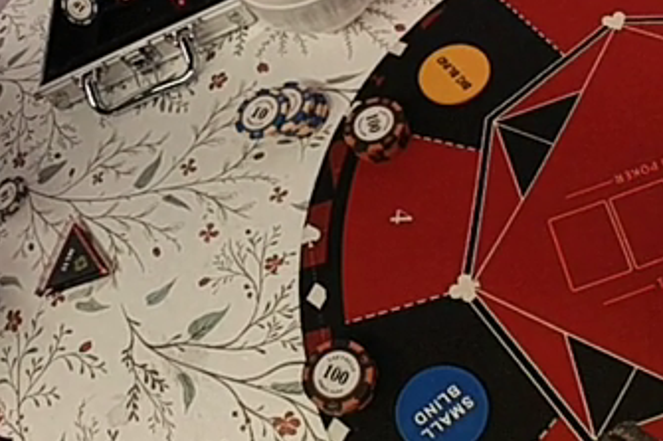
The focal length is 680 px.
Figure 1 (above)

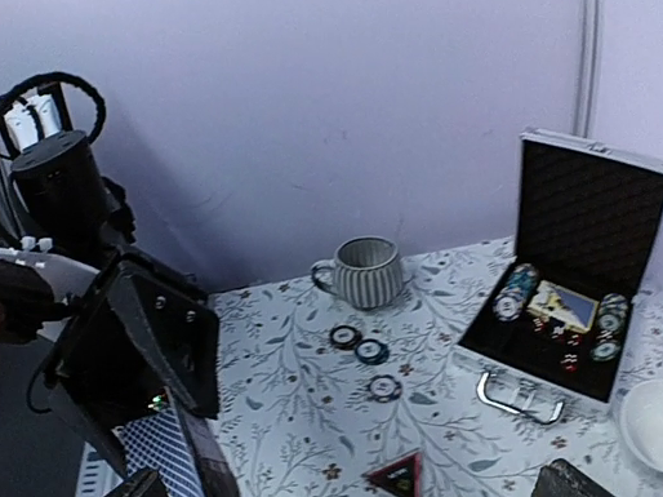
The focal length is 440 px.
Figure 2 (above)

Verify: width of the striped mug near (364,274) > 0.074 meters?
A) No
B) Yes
B) Yes

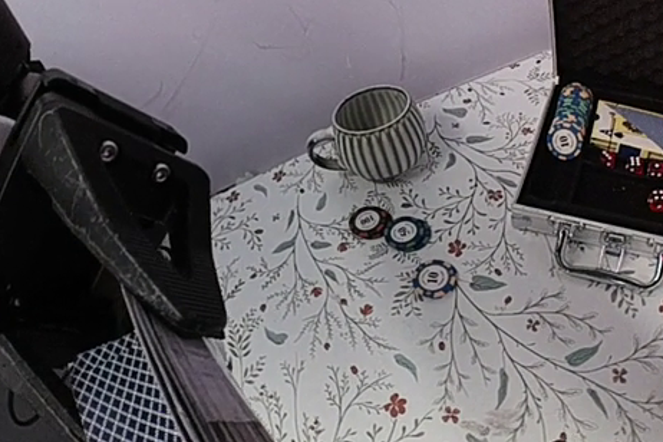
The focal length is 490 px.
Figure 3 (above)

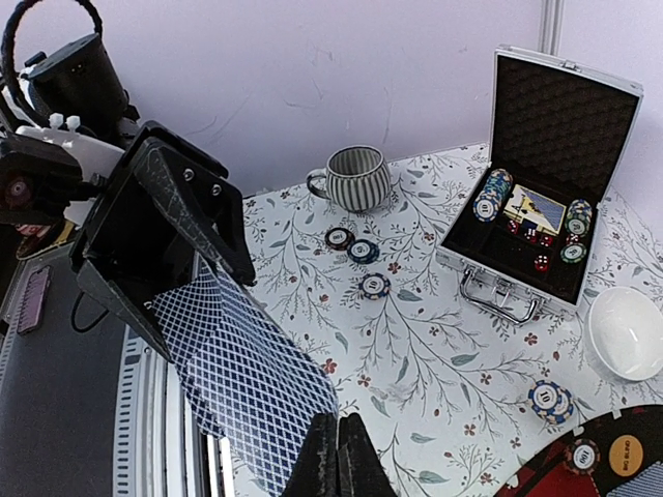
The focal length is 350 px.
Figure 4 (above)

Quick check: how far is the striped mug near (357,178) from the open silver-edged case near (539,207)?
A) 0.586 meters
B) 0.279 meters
B) 0.279 meters

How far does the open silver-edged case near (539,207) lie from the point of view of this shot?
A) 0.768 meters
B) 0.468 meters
B) 0.468 meters

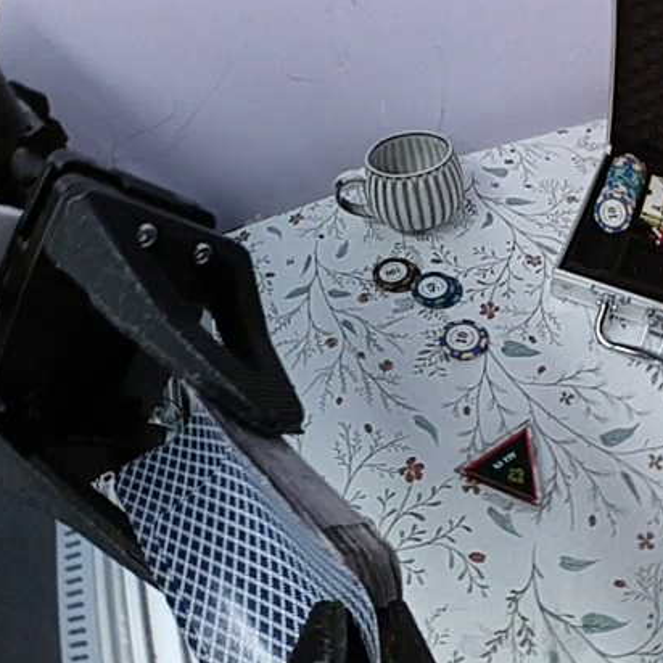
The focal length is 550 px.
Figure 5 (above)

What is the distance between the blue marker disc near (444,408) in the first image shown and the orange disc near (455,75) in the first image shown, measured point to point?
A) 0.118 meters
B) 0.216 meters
B) 0.216 meters

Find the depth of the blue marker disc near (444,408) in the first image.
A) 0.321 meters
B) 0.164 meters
A) 0.321 meters

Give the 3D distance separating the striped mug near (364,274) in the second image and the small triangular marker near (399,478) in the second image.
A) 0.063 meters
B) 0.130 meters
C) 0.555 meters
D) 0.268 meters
D) 0.268 meters

